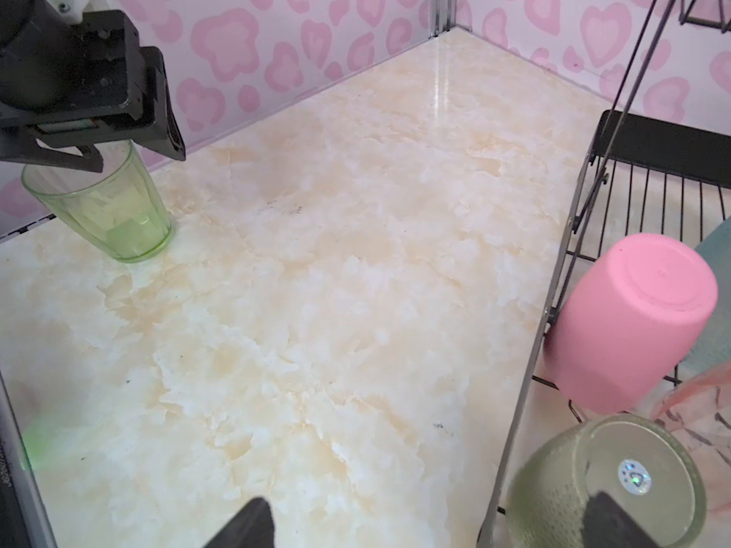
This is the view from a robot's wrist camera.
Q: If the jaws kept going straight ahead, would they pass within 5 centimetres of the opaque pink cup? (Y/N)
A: N
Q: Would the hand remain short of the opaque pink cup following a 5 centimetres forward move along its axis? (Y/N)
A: Y
